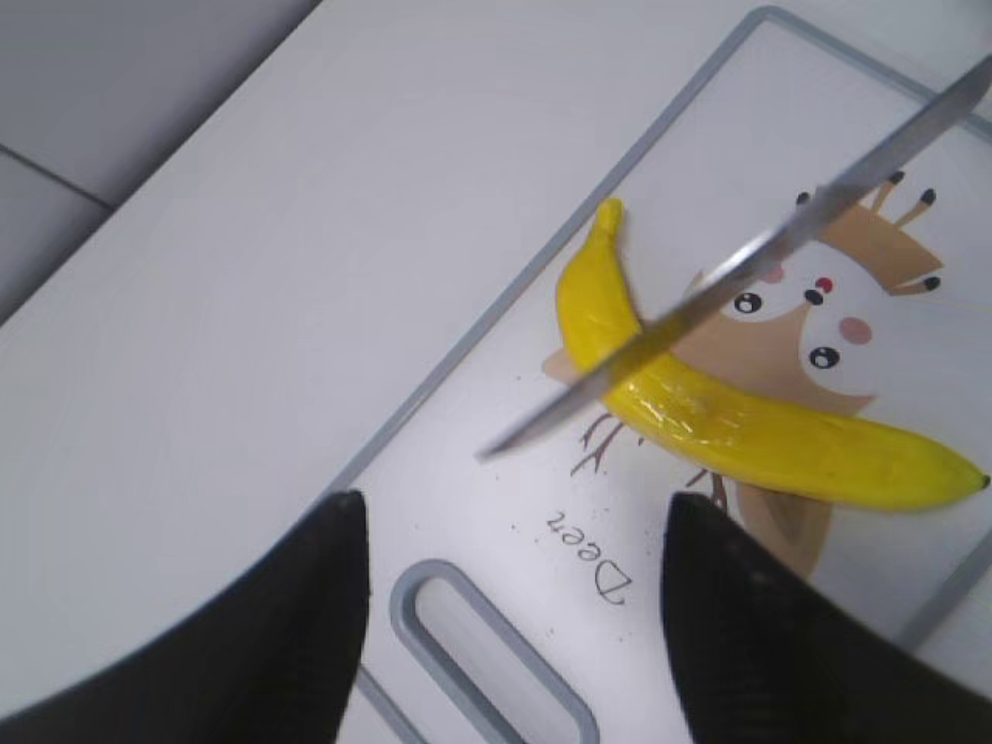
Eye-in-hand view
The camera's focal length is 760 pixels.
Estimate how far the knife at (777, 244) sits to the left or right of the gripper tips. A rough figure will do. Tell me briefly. Something like 12 centimeters to the right.
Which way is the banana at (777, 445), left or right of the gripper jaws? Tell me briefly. Right, no doubt.
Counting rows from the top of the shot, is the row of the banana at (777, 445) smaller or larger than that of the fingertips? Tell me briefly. The row number is smaller for the banana at (777, 445).
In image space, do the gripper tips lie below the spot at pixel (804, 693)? No.
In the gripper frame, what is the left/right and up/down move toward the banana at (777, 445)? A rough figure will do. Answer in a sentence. Go 10 centimeters to the right and 6 centimeters down.
